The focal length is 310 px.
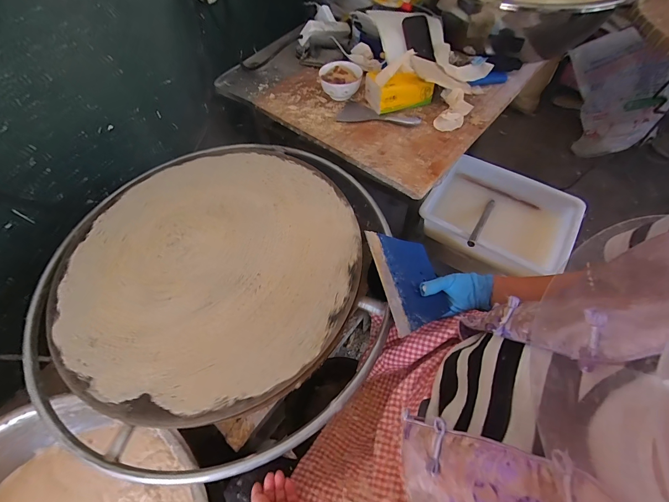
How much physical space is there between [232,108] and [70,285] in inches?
34.59

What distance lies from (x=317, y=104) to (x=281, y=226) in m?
0.45

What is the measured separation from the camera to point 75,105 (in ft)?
2.64

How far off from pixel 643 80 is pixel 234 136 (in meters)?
1.51

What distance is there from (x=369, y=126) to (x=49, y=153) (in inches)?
32.85

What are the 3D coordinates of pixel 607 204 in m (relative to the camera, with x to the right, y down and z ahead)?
(1.138, -0.192, 1.293)

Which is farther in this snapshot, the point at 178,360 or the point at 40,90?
the point at 40,90

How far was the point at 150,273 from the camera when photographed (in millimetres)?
587

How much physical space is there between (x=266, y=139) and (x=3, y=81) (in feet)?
2.36

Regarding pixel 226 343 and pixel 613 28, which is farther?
pixel 613 28

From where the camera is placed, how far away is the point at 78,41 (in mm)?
754

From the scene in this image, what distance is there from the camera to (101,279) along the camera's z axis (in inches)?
22.69

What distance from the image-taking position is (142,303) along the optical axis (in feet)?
1.82

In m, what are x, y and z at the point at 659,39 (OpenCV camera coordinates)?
(0.850, -0.552, 0.812)

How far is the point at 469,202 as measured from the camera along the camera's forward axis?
3.038 ft

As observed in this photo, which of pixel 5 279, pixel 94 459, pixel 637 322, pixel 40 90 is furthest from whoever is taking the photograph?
pixel 5 279

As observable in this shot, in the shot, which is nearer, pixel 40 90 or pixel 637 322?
pixel 637 322

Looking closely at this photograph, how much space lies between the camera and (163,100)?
98.3 cm

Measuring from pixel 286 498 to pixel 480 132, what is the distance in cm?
84.7

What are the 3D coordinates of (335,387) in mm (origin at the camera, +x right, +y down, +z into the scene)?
(2, 384, 873)

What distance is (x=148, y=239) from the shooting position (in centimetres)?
62.7

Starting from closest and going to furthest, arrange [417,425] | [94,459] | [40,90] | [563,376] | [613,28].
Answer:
1. [563,376]
2. [417,425]
3. [94,459]
4. [40,90]
5. [613,28]

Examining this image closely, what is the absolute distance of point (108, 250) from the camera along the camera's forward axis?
2.008 ft
